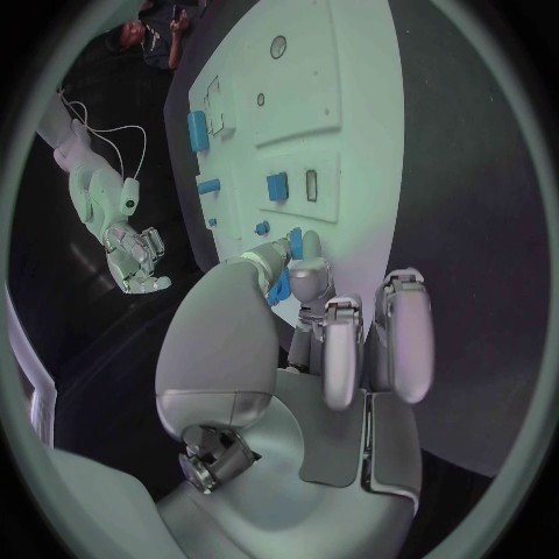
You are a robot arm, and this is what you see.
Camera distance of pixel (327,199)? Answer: 0.134 meters
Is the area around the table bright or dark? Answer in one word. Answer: Dark
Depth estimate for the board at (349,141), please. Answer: 0.102 meters
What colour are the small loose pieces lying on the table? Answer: The small pieces are blue.
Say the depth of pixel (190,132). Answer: 0.208 meters
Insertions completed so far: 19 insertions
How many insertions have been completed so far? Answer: 19 insertions
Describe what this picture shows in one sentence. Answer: A wide-angle view past a robot hand's pale fingers shows a light table with white boards and blue pieces on it, with another robot arm and a person off to the left.
